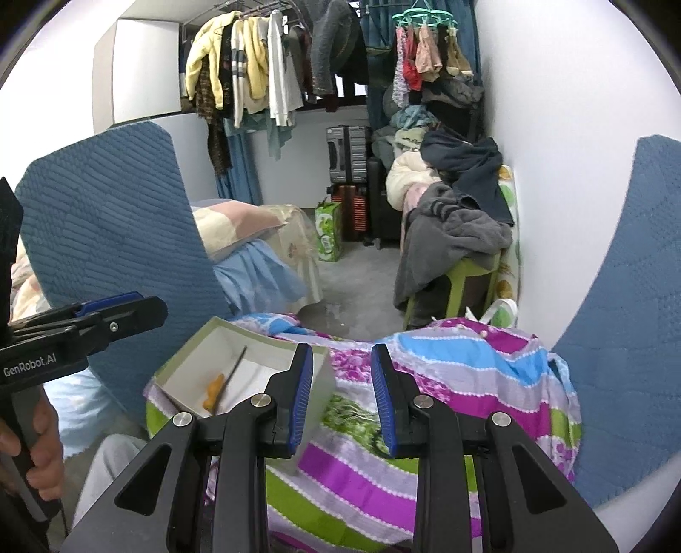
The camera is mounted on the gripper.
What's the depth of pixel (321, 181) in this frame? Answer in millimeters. 2301
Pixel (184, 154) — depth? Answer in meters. 1.901
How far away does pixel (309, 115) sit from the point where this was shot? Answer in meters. 1.924
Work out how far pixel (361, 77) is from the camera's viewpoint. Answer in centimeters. 113.7
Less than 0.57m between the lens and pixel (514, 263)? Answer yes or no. no
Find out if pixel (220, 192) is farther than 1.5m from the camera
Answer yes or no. yes
